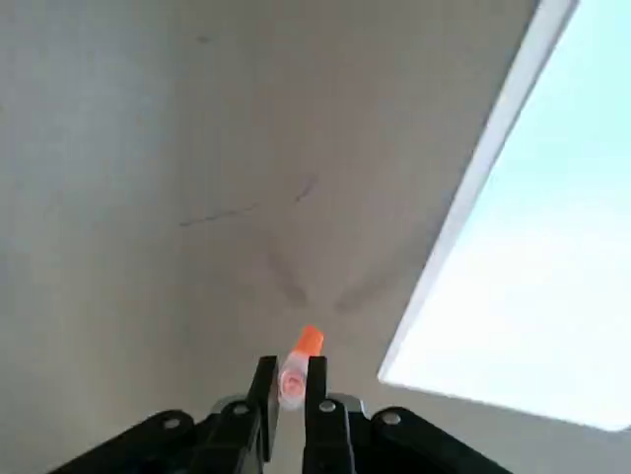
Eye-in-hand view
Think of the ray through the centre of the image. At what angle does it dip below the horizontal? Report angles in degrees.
55
